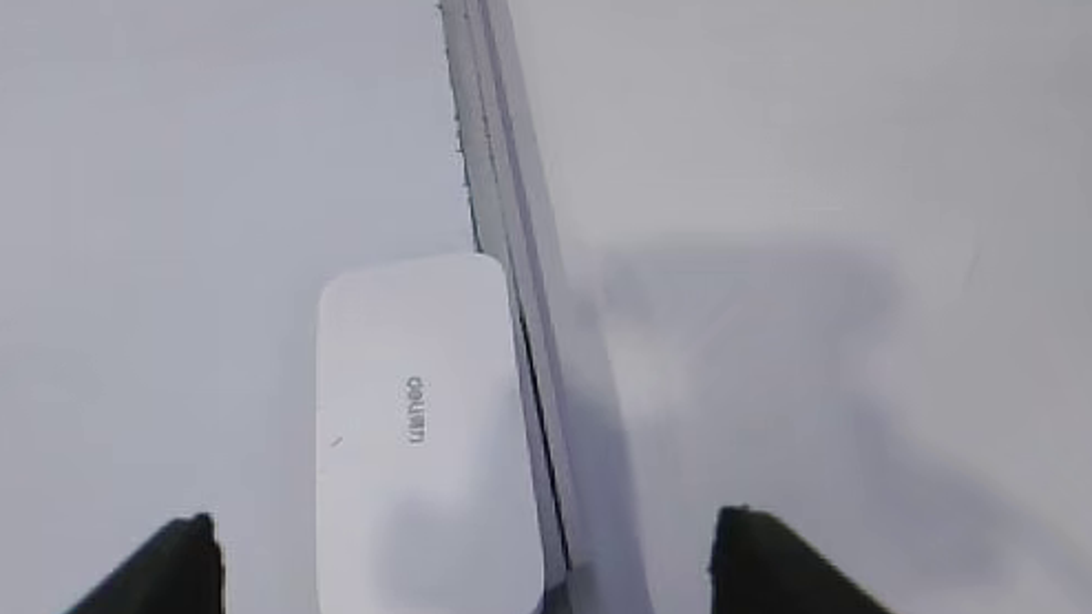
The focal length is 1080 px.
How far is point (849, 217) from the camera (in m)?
0.37
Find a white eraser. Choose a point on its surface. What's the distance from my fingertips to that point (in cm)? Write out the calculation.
Where the fingertips would meet: pixel (461, 582), depth: about 12.1 cm
White eraser: pixel (423, 451), depth: about 29.2 cm
Ahead = object depth - fingertip depth = 29.2 - 12.1 = 17.1 cm
Right of the fingertips: about -1.2 cm
Down from the fingertips: about 0.1 cm
Total distance = sqrt(ahead^2 + right^2 + down^2) = sqrt(17.1^2 + (-1.2)^2 + 0.1^2) = 17.1 cm
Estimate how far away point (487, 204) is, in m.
0.38
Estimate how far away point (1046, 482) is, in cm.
30.6
